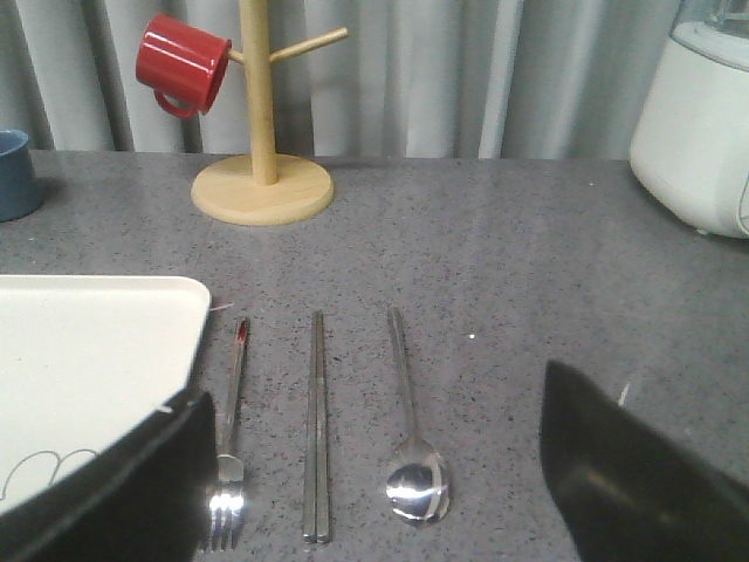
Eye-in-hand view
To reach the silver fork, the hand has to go left.
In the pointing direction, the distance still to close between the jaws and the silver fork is 16 cm.
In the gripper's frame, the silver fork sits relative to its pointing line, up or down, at 16 cm down.
